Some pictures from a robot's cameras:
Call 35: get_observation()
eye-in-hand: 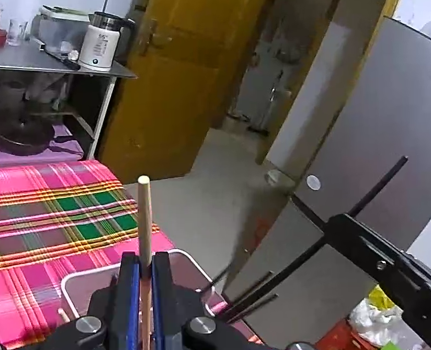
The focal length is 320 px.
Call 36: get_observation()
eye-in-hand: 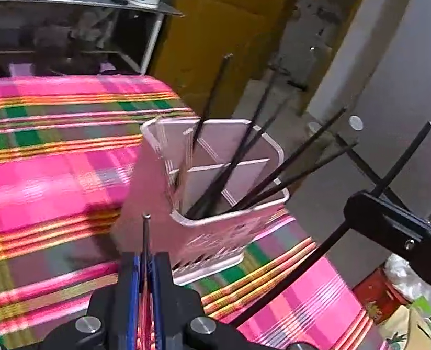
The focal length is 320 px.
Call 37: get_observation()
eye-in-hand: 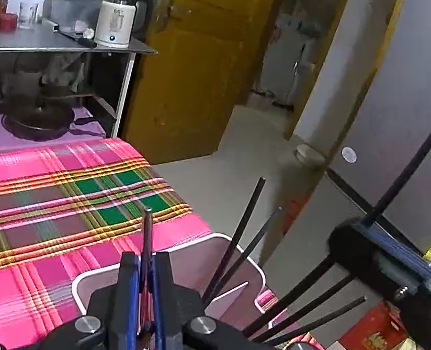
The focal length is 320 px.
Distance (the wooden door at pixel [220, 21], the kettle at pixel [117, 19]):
0.67 m
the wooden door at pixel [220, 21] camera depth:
1.58 m
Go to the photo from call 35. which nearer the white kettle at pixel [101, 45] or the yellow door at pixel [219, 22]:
the white kettle
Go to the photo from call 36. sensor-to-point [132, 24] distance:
1.52 m
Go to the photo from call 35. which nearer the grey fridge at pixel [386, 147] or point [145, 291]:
point [145, 291]
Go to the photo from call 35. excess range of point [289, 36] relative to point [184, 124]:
1.60 m
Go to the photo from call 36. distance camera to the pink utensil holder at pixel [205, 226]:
0.26 m
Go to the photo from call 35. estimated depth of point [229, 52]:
1.91 m
